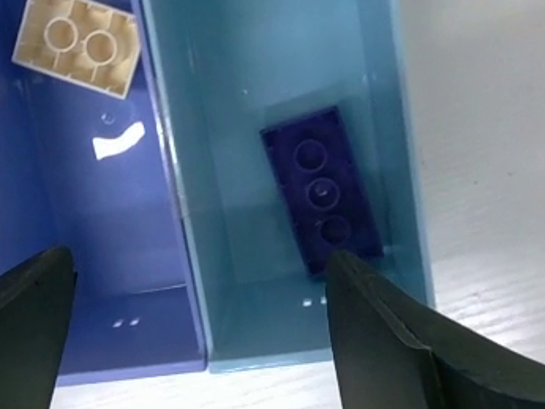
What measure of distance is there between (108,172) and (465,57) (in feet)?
0.504

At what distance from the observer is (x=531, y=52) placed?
0.250m

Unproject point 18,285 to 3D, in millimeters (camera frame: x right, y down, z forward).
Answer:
(-48, 15, 113)

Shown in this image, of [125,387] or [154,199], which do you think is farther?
[125,387]

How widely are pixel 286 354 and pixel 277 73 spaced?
0.374 ft

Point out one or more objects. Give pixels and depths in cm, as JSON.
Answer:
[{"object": "cream lego", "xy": [78, 40], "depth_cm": 22.9}, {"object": "dark blue lego", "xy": [321, 180], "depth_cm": 24.5}]

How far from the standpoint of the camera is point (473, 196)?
10.32 inches

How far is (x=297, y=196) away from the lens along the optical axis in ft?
0.817

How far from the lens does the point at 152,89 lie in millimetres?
186

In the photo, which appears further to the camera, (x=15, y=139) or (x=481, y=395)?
(x=15, y=139)

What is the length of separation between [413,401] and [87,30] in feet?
0.637

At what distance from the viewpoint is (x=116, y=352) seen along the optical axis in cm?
21.4

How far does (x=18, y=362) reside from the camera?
0.109 m

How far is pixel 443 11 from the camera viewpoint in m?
0.248

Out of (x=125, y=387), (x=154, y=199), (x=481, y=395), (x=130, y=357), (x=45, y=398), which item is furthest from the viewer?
(x=125, y=387)

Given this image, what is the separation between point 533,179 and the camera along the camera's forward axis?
0.260 m

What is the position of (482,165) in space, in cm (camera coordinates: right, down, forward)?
(8.5, -1.6, 26.0)

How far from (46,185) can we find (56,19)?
0.073 meters
